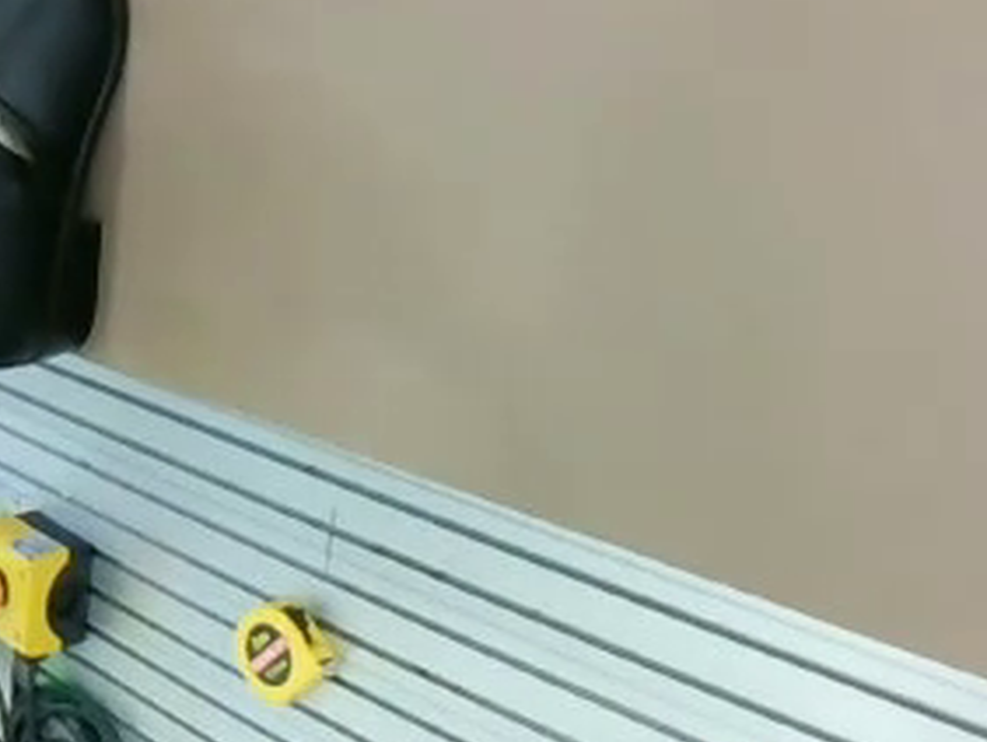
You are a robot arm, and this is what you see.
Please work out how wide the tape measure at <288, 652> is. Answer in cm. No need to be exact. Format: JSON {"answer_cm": 6}
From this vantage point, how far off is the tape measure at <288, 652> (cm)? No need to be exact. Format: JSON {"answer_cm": 74}
